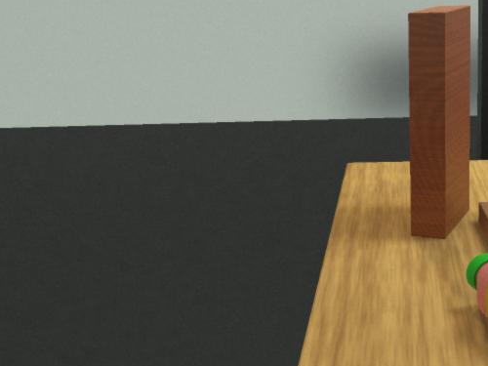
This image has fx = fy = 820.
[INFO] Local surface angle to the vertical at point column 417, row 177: 0 deg
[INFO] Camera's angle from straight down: 75 deg
